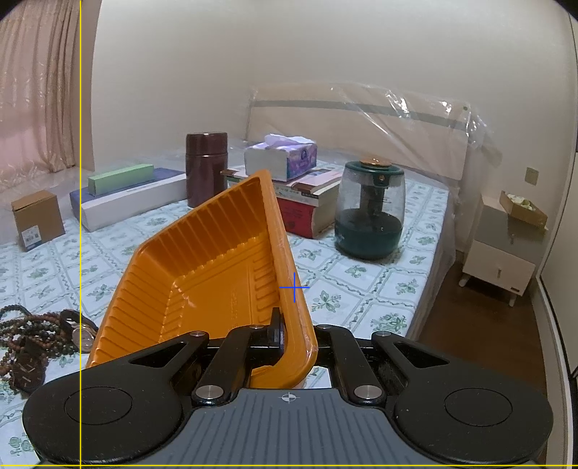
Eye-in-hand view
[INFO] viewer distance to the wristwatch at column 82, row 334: 22.3 cm
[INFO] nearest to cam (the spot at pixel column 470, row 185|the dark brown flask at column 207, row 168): The dark brown flask at column 207, row 168
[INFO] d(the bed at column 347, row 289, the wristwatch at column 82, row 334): 34.8 cm
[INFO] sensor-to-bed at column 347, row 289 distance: 37.4 cm
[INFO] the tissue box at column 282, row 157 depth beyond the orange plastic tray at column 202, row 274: 17.1 cm
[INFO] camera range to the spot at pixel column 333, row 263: 43.1 cm
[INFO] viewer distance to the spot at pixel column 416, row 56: 115.9 cm
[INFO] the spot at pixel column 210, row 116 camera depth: 164.1 cm
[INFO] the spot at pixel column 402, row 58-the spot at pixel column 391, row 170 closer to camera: The spot at pixel column 391, row 170
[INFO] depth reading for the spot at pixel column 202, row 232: 29.4 cm
